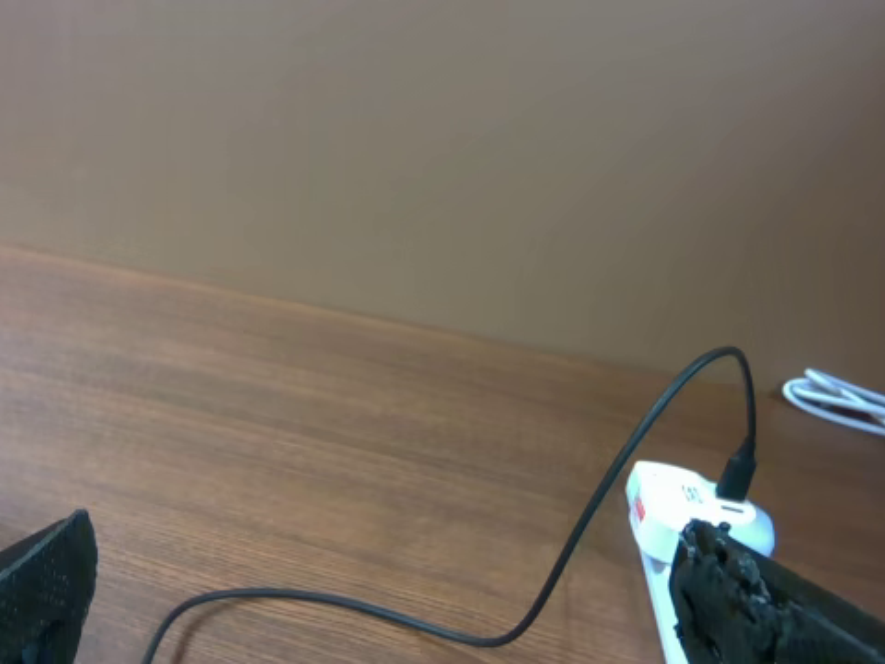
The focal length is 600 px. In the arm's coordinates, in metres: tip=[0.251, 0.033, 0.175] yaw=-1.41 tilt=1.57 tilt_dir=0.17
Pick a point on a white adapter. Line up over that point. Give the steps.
White adapter: at (668, 489)
Where the gripper would land: below the picture
Gap right in the picture ~ 0.177 m
Gap up in the picture ~ 0.199 m
Picture right, in the arm's axes = (cos(yaw), sin(yaw)) = (cos(-1.41), sin(-1.41)) = (0.160, -0.987)
Picture up, in the arm's axes = (-sin(yaw), cos(yaw)) = (0.987, 0.160)
Move = gap right * picture right + gap up * picture up = 0.177 * (0.160, -0.987) + 0.199 * (0.987, 0.160) = (0.225, -0.143) m
Goal = tip + move = (0.251, 0.033) + (0.225, -0.143) = (0.476, -0.110) m
Distance to move = sqrt(0.225**2 + (-0.143)**2) = 0.267 m
Lined up before the move (within 0.02 m)? 0.267 >= 0.02, so no
